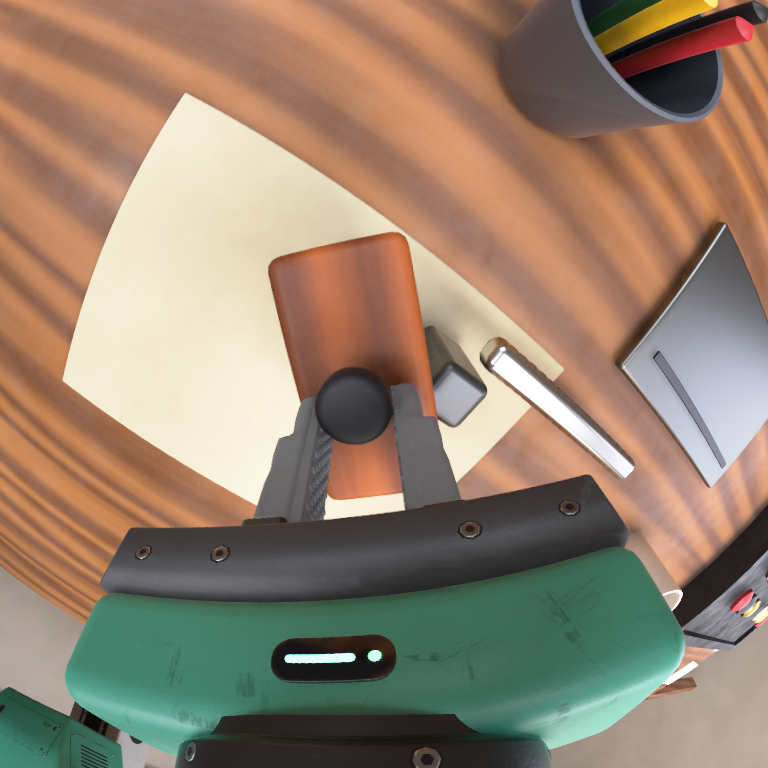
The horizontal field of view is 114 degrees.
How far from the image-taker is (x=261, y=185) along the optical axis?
20.0 centimetres

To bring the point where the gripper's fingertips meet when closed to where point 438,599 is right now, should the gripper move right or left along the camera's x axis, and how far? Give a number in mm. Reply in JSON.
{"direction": "right", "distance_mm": 19}

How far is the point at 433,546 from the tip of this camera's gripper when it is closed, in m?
0.10

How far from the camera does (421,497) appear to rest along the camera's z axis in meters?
0.10

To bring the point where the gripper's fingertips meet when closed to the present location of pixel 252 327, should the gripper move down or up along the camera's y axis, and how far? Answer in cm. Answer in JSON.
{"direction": "up", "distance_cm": 4.8}

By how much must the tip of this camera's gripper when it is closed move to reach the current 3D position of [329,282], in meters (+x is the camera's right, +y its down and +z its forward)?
(-0.012, -0.052, -0.015)

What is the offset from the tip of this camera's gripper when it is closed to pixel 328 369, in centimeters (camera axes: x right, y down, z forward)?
(-1.4, -1.7, -0.2)

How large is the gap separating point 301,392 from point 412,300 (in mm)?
62

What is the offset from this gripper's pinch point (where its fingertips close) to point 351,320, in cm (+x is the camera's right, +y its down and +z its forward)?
(-0.3, -3.7, -1.0)

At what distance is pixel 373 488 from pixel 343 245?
11.1 centimetres

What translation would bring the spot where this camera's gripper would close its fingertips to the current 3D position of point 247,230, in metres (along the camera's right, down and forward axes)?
(-0.072, -0.104, 0.047)

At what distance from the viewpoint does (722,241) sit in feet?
0.69

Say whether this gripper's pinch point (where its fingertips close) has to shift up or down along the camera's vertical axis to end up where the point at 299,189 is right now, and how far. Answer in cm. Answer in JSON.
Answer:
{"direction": "up", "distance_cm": 12.5}

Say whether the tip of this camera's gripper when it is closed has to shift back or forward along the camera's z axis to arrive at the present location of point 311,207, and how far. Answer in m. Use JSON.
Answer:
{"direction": "forward", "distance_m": 0.044}

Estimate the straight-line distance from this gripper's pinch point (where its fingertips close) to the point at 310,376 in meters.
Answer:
0.03

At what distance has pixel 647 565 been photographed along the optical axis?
307mm

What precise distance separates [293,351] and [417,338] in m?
0.05

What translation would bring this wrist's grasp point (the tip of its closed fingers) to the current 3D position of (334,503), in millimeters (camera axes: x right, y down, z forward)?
(-31, 86, 140)

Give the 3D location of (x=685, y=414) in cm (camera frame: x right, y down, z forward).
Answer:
(27.3, 2.8, 27.7)

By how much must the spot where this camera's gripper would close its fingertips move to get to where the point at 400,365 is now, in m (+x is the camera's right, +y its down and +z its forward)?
(0.017, -0.019, -0.005)
